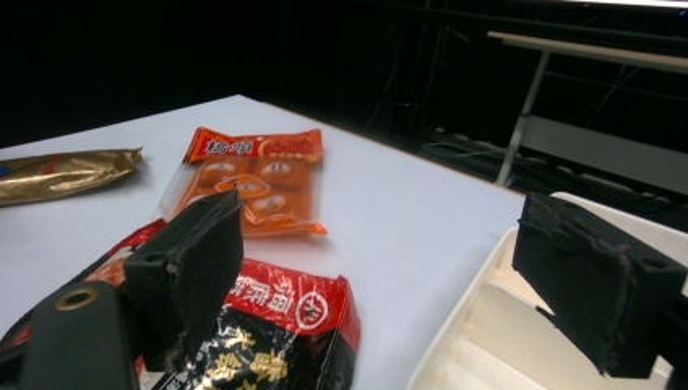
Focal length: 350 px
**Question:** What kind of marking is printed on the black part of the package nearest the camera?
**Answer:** It has gold-coloured Chinese-style characters printed on it.

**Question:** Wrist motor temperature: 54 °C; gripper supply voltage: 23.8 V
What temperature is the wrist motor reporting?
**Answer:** The wrist motor is reporting 54 °C.

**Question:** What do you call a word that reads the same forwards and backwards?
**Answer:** It is called a palindrome.

**Question:** Say whether the red packet located at (279, 320) sits closer to the lens than the point at (492, 213) does. (yes/no)
**Answer:** Yes

**Question:** Calculate the distance from the red packet located at (279, 320) to the point at (477, 174). No need to be exact.
**Answer:** 183 cm

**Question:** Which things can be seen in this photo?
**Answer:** Food packets, a white tray, gripper jaws and tables

**Question:** I want to know how far the point at (533, 294) is from the camera. No need to be exact.
**Answer:** 30 cm

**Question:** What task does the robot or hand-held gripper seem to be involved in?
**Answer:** It seems to be picking up packaged food items, perhaps to place them in a bin.

